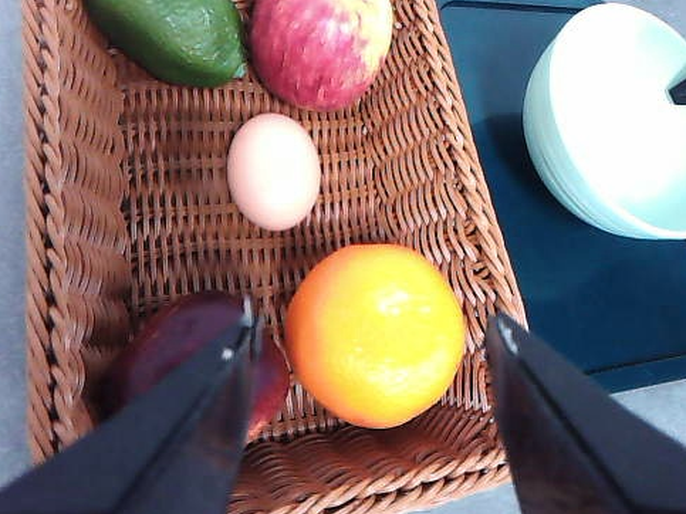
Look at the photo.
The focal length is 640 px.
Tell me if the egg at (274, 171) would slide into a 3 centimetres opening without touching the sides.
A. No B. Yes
A
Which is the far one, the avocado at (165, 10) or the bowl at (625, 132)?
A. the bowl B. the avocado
A
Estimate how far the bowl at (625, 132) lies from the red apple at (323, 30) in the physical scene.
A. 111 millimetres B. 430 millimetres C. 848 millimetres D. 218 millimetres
D
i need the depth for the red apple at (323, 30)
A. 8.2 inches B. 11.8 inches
B
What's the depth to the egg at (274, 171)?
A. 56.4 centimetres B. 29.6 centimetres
B
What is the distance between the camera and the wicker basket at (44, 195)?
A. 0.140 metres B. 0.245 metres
B
